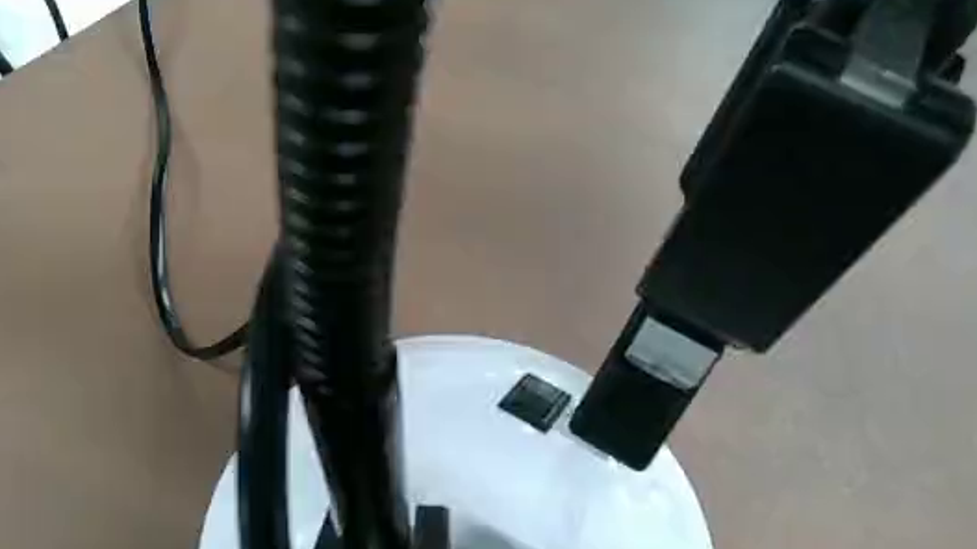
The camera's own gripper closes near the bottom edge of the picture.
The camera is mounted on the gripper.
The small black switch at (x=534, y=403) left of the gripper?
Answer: no
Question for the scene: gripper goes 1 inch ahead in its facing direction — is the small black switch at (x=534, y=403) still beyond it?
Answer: yes
